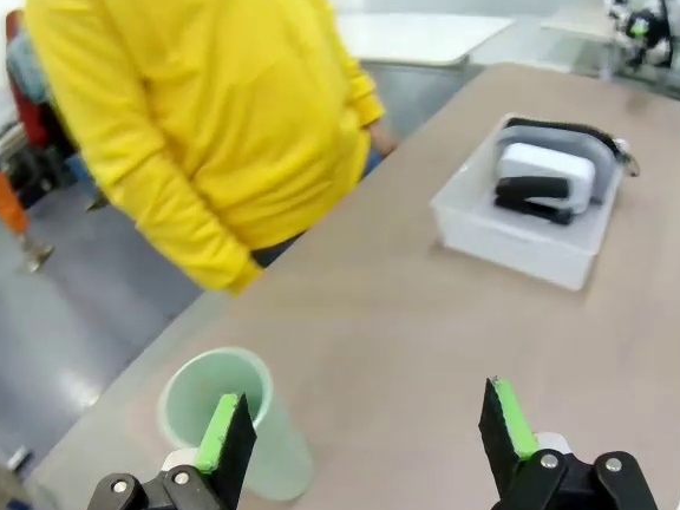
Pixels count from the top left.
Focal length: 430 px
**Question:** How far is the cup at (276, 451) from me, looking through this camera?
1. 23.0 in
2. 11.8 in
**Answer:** 2

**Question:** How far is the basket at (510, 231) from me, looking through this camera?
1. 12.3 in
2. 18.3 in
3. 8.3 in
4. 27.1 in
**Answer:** 2

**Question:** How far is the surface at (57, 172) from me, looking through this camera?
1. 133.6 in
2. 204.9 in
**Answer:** 1

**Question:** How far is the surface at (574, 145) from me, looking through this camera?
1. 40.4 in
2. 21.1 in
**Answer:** 2

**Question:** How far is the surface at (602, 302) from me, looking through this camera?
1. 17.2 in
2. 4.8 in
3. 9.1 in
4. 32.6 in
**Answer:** 1

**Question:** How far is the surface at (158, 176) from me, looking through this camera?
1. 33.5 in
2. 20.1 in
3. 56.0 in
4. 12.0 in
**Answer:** 2

